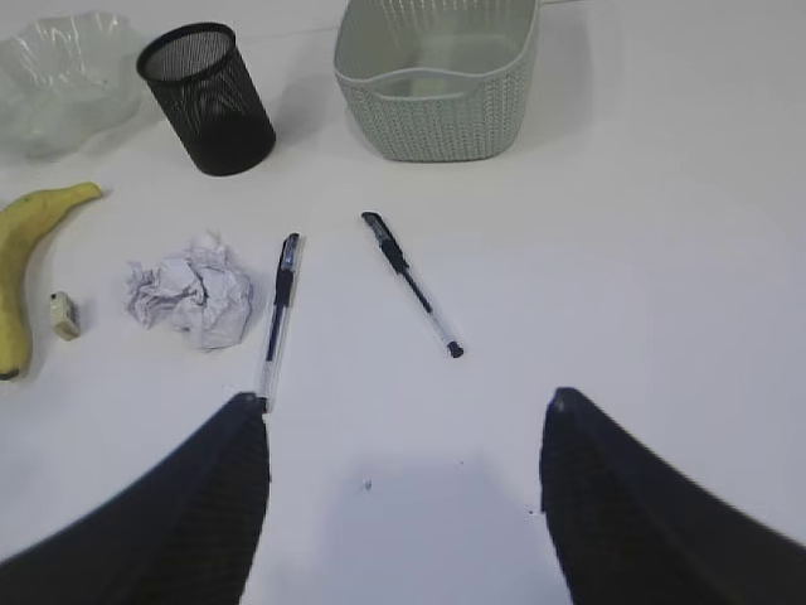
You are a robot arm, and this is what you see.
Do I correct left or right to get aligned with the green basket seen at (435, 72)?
Right
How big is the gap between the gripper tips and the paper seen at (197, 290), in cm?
34.5cm
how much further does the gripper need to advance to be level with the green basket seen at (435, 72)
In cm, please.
34.8cm
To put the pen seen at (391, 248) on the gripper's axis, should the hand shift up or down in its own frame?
Down
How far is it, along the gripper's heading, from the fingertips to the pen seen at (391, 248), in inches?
13.1in
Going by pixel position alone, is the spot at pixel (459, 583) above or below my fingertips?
Below
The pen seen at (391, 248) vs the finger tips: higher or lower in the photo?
Higher
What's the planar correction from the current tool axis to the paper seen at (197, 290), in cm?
13.7cm to the left, 11.4cm down
